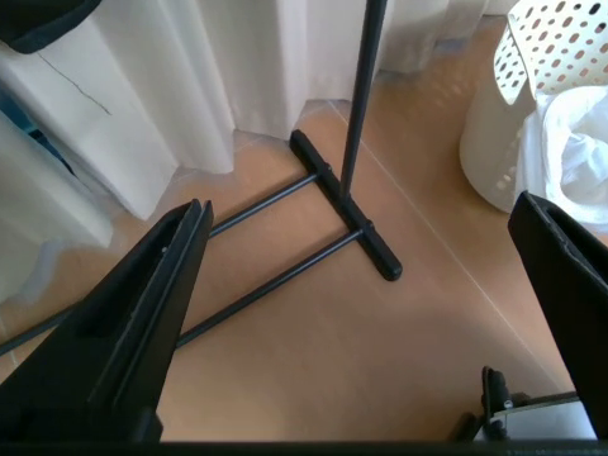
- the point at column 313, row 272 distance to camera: 863 mm.
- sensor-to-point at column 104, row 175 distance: 694 mm.
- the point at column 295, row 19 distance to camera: 716 mm.
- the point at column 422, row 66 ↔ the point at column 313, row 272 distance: 590 mm.
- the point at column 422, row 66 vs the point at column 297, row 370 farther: The point at column 422, row 66.
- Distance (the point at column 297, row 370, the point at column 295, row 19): 633 mm.
